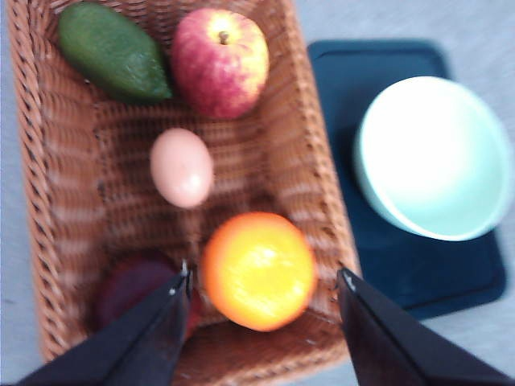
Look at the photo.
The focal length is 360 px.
gripper aperture needed for the egg @ [181, 161]? Use inches.

1.7

depth of the egg @ [181, 161]
Use inches.

10.0

The bowl @ [433, 157] — depth? Use inches.

14.0

